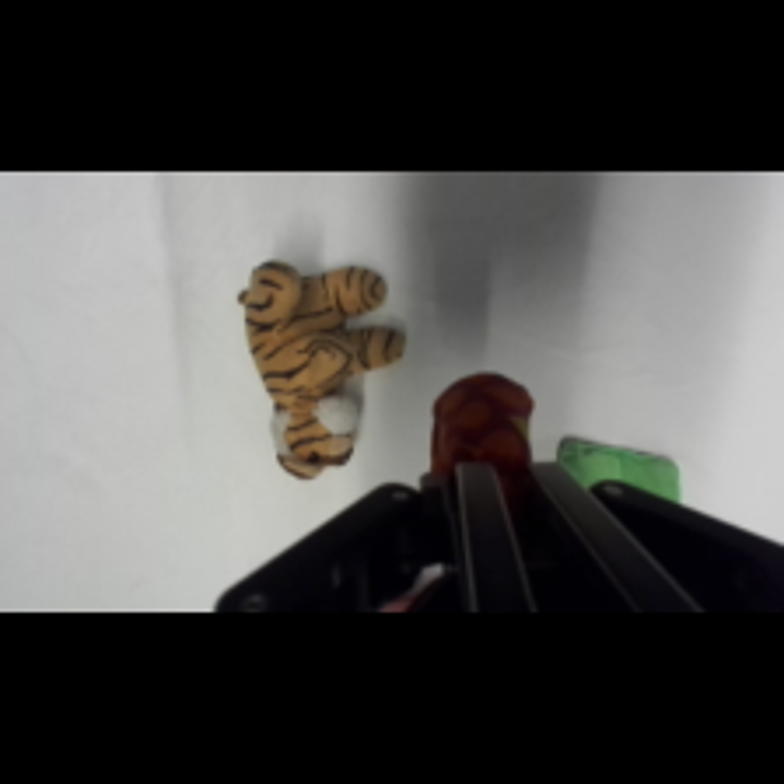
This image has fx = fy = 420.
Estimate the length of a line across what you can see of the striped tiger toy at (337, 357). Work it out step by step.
True span ≈ 9.3 cm
Opposite edges: (261, 377), (403, 341)
Span in the image = sqrt((403 - 261)^2 + (377 - 341)^2) = 146 px
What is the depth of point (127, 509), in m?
0.343
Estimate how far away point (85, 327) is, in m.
0.310
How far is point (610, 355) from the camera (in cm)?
28.8
